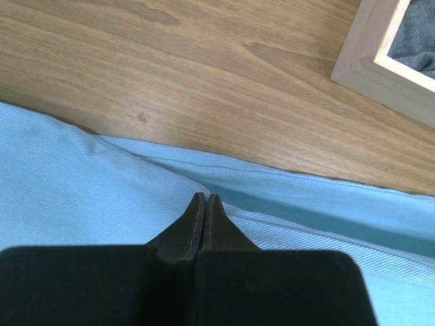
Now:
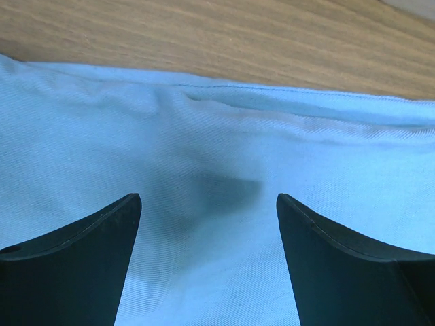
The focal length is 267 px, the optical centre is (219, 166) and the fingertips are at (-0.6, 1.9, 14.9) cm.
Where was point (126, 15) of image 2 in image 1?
[178, 100]
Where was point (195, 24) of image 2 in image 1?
[232, 111]
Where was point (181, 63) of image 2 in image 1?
[216, 140]
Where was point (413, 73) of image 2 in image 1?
[409, 165]
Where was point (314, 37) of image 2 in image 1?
[328, 129]
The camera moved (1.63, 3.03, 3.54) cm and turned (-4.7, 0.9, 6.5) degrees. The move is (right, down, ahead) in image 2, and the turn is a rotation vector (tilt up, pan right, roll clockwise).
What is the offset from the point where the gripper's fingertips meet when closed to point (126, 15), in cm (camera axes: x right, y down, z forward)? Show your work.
Same point in image 1: (178, 100)
Lens distortion: small
Corrected for the turn = (178, 100) rotated by (4.7, -0.9, -6.5) degrees = (164, 82)
Disparity in y = 82 - 15 = 67 px
Pixels from centre = 82 - 166 = -84 px
Depth = (focal length * move down - pixels from centre * move ahead) / disparity = (267 * 3.03 - (-84) * 3.54) / 67 = (809.01 - (-297.36)) / 67 = 1106.37 / 67 = 16.5 cm
Right of the camera = (x - centre x) * depth / focal length = (126 - 219) * 16.5 / 267 = -5.7 cm
Down from the camera = (y - centre y) * depth / focal length = (15 - 166) * 16.5 / 267 = -9.3 cm
Offset = (right, down, depth) - fingertips = (-5.7, -9.3, 16.5) - (-0.6, 1.9, 14.9) = (-5.1, -11.2, 1.6) cm
Between the fingers? no
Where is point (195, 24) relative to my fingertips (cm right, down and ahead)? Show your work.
Same point in image 1: (232, 111)
Lens distortion: small
Corrected for the turn = (232, 111) rotated by (4.7, -0.9, -6.5) degrees = (220, 87)
Disparity in y = 87 - 24 = 63 px
Pixels from centre = 87 - 166 = -79 px
Depth = (focal length * move down - pixels from centre * move ahead) / disparity = (267 * 3.03 - (-79) * 3.54) / 63 = (809.01 - (-279.66)) / 63 = 1088.67 / 63 = 17.3 cm
Right of the camera = (x - centre x) * depth / focal length = (195 - 219) * 17.3 / 267 = -1.6 cm
Down from the camera = (y - centre y) * depth / focal length = (24 - 166) * 17.3 / 267 = -9.2 cm
Offset = (right, down, depth) - fingertips = (-1.6, -9.2, 17.3) - (-0.6, 1.9, 14.9) = (-1.0, -11.1, 2.4) cm
Between the fingers? no
